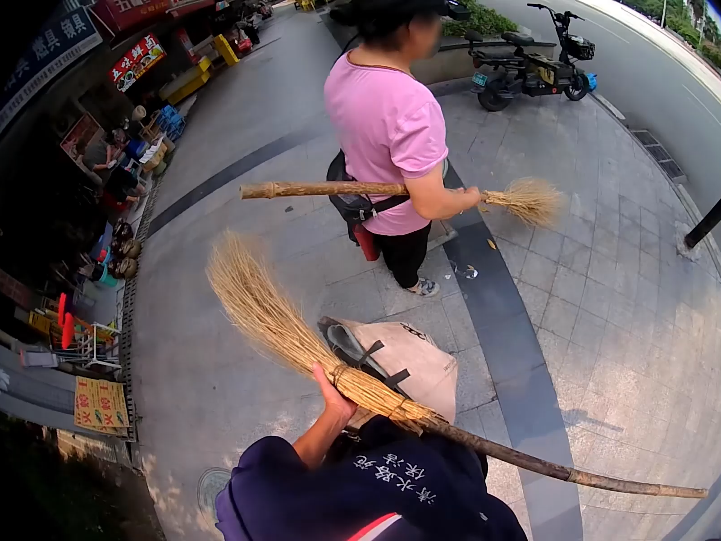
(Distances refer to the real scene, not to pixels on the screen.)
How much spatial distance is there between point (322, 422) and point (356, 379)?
111 mm

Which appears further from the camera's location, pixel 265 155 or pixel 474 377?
pixel 265 155

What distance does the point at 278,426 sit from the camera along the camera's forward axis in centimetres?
136.8

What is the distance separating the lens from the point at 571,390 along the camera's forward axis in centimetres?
101.6

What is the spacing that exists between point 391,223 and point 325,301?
3.203 ft

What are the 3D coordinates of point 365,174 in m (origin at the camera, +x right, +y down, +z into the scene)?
(0.010, -0.243, 0.673)

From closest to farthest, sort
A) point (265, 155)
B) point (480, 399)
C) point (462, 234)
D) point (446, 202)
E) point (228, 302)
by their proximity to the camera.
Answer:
point (446, 202), point (228, 302), point (480, 399), point (462, 234), point (265, 155)

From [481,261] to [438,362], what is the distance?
0.843m

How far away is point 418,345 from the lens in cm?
78.6

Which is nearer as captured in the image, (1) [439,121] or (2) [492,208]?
(1) [439,121]

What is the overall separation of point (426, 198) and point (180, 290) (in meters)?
2.173

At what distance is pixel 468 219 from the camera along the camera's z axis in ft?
5.053

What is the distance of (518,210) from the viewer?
1064 mm

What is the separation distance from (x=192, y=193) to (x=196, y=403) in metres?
2.228

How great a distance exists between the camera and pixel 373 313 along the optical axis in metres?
1.505

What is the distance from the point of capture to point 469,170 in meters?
1.781

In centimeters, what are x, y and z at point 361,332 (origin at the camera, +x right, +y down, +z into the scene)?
(0.2, 16.3, 72.5)

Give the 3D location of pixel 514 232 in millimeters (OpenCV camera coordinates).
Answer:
(909, -236, 1460)

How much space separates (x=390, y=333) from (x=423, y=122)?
1.855 ft

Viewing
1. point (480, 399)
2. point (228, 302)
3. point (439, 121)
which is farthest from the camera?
point (480, 399)

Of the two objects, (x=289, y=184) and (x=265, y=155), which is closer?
(x=289, y=184)

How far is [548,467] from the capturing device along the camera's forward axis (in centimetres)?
30.9

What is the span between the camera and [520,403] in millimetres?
1083
